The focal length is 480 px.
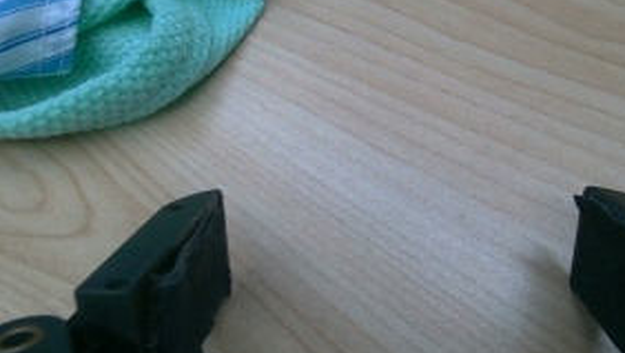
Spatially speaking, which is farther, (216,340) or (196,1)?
(196,1)

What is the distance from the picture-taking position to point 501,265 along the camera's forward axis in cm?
10.3

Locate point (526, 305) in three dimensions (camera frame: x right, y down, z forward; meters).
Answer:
(0.045, 0.027, 0.098)

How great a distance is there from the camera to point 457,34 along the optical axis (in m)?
0.138

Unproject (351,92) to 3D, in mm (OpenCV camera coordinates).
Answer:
(11, -23, 131)

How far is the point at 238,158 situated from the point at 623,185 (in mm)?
95

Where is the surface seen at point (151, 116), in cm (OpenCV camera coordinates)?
(-4.2, -1.6, 13.2)

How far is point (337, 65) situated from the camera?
135 millimetres

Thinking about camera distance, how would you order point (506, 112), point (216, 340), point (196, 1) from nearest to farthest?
point (216, 340)
point (506, 112)
point (196, 1)

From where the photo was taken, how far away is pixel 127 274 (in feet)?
0.213

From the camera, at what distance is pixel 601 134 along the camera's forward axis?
0.117 m

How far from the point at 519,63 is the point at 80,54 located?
11.9 cm

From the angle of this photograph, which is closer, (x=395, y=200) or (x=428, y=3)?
(x=395, y=200)

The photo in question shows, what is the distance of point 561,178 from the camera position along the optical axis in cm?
11.2

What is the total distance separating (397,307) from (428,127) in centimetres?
4.8

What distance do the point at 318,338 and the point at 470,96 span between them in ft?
0.243

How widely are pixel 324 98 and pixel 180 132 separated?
0.038 metres

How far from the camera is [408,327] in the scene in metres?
0.098

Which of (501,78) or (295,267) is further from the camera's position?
(501,78)

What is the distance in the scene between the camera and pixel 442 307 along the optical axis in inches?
3.92

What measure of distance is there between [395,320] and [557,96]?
7.5cm

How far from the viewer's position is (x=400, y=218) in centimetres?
11.1

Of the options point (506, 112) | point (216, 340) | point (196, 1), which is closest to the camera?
point (216, 340)
